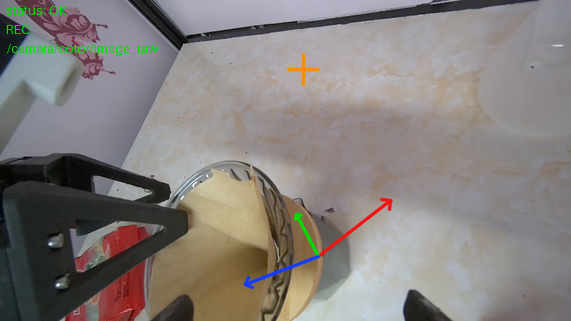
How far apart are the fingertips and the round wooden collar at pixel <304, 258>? roughly 2.7 inches
